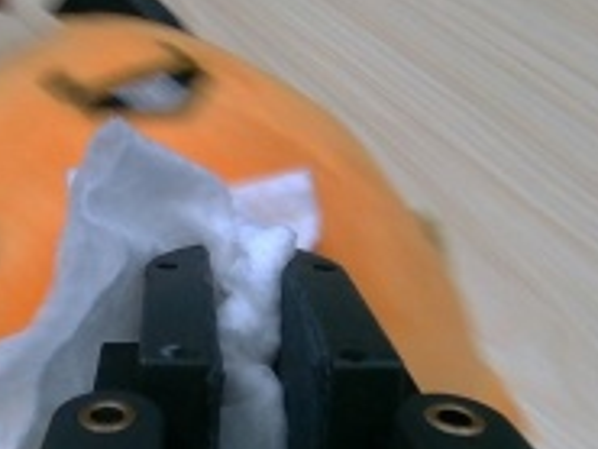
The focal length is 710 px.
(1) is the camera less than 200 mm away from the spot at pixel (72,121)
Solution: Yes
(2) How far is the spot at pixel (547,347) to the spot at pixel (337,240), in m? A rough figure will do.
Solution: 0.14 m
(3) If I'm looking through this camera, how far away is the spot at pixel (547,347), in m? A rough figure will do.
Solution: 0.23 m
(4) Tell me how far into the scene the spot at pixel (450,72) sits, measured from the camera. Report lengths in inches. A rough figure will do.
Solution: 13 in
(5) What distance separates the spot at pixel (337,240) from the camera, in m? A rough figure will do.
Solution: 0.12 m
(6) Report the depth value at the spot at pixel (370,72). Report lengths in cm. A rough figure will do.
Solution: 32 cm
